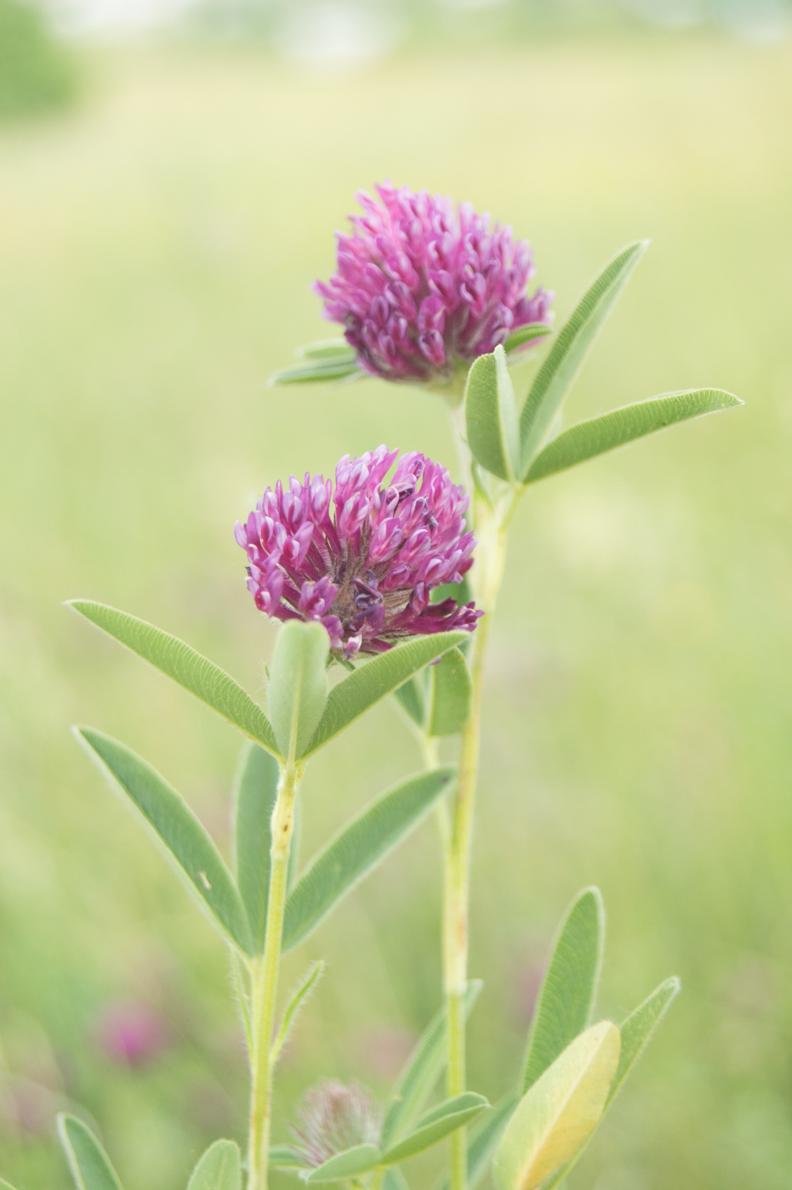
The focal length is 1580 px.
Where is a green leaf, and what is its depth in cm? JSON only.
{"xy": [573, 350], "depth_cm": 20.9}
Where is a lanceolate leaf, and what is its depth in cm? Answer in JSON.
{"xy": [175, 832], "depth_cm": 19.6}
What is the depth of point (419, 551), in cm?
18.1
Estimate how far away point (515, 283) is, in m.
0.211
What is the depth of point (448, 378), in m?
0.212
